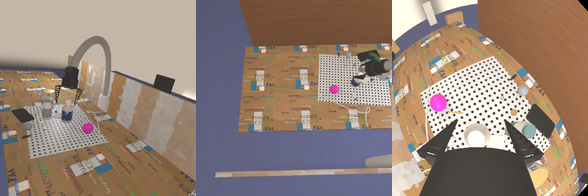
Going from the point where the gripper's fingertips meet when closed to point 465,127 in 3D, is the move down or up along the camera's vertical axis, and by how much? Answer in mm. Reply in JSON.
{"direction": "down", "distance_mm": 48}

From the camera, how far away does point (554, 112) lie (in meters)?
0.30

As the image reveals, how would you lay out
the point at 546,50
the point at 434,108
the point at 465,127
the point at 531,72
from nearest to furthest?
the point at 434,108 → the point at 465,127 → the point at 546,50 → the point at 531,72

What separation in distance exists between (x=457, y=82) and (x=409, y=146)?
331 mm

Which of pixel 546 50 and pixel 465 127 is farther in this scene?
pixel 546 50

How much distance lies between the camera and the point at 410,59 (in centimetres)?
31.4

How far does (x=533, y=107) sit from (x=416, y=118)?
43.9cm

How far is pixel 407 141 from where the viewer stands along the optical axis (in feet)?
0.65

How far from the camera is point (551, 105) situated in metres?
0.31

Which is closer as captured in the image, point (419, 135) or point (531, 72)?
point (419, 135)

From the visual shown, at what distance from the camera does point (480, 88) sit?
295 mm

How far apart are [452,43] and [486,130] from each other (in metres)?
0.45

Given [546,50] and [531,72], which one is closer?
[546,50]

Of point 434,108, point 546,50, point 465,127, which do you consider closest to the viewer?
point 434,108

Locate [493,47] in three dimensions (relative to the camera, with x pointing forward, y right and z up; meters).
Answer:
(0.368, 0.023, 0.239)

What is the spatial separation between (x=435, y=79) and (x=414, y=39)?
8.269 feet

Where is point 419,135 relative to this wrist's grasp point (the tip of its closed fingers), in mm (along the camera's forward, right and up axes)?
(61, -236, -96)

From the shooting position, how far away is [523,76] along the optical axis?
0.33m

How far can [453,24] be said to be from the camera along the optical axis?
1.459 ft

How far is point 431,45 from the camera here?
35.3 centimetres

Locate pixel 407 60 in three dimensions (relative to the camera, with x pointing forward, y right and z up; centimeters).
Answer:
(31.1, -49.0, 23.5)

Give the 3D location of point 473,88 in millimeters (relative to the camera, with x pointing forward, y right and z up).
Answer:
(292, -57, 32)

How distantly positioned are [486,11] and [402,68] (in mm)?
719

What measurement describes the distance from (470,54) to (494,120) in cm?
28.8

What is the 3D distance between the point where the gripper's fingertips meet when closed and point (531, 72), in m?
0.56

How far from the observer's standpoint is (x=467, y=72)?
0.31m

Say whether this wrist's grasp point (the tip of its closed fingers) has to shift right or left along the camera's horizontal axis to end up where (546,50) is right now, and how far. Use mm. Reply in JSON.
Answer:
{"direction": "right", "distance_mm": 335}
